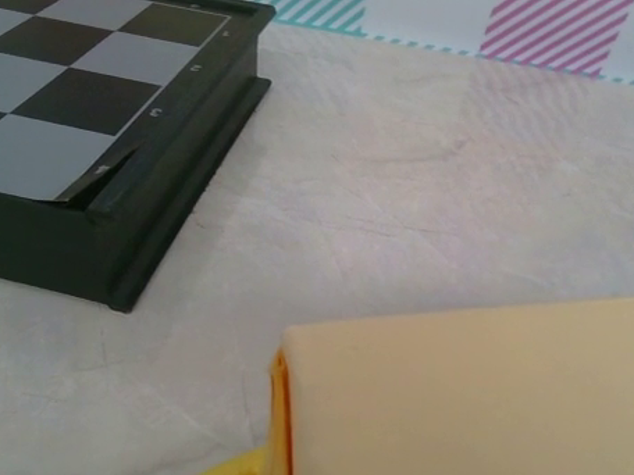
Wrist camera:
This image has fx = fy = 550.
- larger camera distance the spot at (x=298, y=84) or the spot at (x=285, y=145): The spot at (x=298, y=84)
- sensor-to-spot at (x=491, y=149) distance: 289 mm
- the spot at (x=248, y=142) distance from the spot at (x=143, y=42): 63 mm
